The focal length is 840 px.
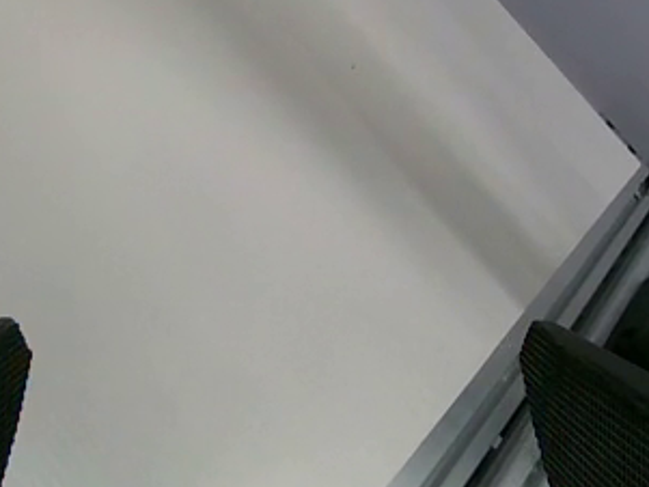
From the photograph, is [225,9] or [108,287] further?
[225,9]

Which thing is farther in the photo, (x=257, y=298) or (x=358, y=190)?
(x=358, y=190)

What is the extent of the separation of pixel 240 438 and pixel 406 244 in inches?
6.86

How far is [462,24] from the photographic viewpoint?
26.10 inches

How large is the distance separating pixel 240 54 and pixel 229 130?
0.062 m

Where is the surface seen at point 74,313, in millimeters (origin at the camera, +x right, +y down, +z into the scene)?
(-102, 29, 338)

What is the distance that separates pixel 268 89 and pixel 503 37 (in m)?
0.287

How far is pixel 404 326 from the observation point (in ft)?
1.468

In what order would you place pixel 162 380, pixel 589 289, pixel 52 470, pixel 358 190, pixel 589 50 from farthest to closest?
pixel 589 50 > pixel 589 289 > pixel 358 190 > pixel 162 380 > pixel 52 470

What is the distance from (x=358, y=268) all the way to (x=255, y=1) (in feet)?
0.617

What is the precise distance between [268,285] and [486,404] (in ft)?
0.457

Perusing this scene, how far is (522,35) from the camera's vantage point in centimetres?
71.5

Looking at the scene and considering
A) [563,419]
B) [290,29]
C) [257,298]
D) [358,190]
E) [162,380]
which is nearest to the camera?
[563,419]

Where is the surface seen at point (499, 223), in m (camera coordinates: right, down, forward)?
(0.112, -0.013, 0.550)

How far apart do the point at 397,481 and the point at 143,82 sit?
9.22 inches

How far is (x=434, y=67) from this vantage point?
1.984 ft

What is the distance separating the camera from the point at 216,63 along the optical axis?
46.9 cm

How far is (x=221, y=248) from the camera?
40.2cm

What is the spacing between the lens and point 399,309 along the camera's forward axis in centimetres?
45.2

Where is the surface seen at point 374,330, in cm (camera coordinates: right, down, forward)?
(2.5, 4.5, 43.4)

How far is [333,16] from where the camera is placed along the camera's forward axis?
56.2 cm

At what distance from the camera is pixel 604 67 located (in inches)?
30.85
